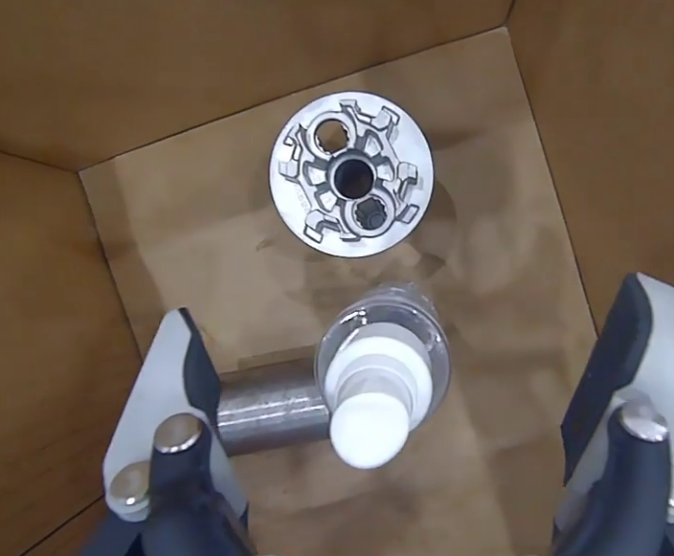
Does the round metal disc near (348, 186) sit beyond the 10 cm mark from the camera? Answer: Yes
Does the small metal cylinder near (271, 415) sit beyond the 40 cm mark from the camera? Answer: No
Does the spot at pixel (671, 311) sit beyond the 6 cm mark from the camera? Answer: Yes
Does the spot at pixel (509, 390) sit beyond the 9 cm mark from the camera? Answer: Yes
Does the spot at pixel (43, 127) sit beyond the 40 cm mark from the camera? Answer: No
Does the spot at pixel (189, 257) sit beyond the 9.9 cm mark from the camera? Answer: Yes
